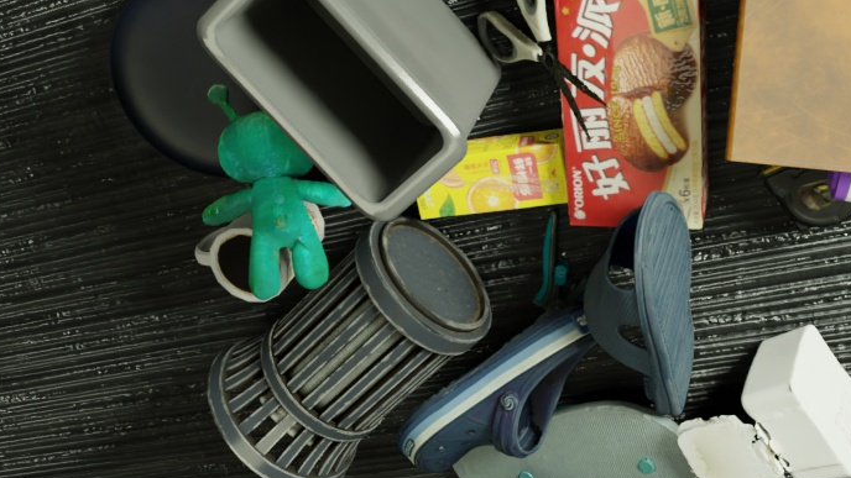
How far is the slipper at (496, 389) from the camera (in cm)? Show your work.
Opposite edges: (414, 465), (591, 337)
Real size across the line of sight ≈ 19.8 cm
Apparent size = sqrt((591 - 414)^2 + (465 - 337)^2) = 218 px
Focal length ≈ 1130 px
Distance from the camera = focal length * real size / apparent size = 1130 * 19.8 / 218 = 102.6 cm
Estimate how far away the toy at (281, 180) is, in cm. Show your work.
Opposite edges: (212, 85), (321, 285)
Real size across the line of sight ≈ 19.6 cm
Apparent size = sqrt((321 - 212)^2 + (285 - 85)^2) = 228 px
Distance from the camera = focal length * real size / apparent size = 1130 * 19.6 / 228 = 97.1 cm
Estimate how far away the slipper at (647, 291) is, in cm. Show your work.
Opposite edges: (656, 191), (660, 414)
Real size across the line of sight ≈ 18.6 cm
Apparent size = sqrt((660 - 656)^2 + (414 - 191)^2) = 223 px
Distance from the camera = focal length * real size / apparent size = 1130 * 18.6 / 223 = 94.3 cm
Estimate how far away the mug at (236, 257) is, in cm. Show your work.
Opposite edges: (200, 265), (319, 205)
Real size across the line of sight ≈ 12.3 cm
Apparent size = sqrt((319 - 200)^2 + (265 - 205)^2) = 133 px
Distance from the camera = focal length * real size / apparent size = 1130 * 12.3 / 133 = 104.5 cm
